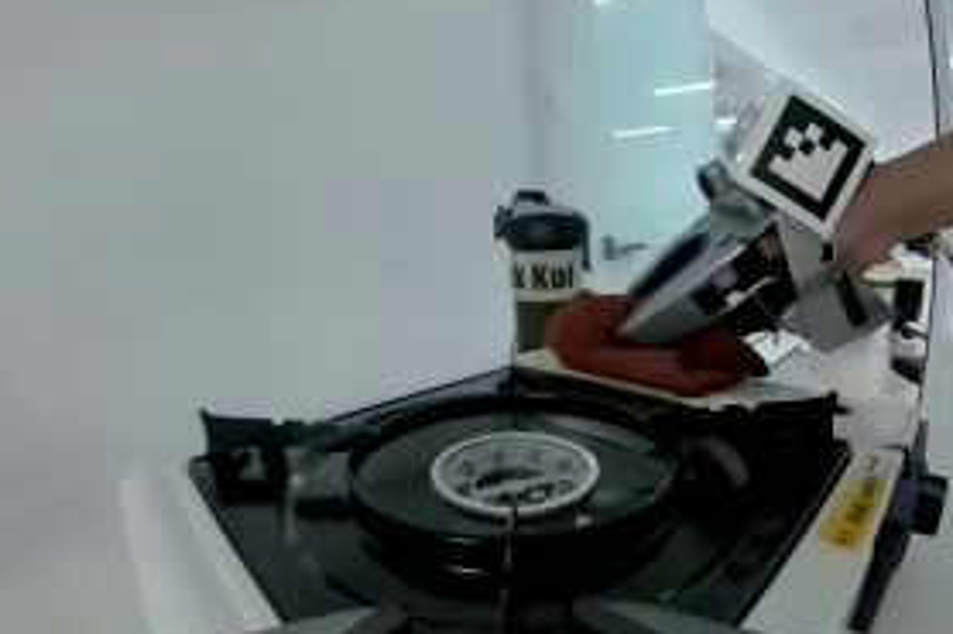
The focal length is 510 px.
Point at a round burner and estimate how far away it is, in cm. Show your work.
Pixel: (515, 478)
Edge pixels: (434, 484), (598, 472)
Size in the image = √((598 - 434)² + (484 - 472)²) = 164 px
Real size ≈ 5.6 cm
Distance from the camera = focal length · real size / size in the image = 510 · 5.6 / 164 = 17.4 cm
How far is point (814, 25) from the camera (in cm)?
217.9
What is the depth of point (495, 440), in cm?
19.8
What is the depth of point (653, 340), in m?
0.318
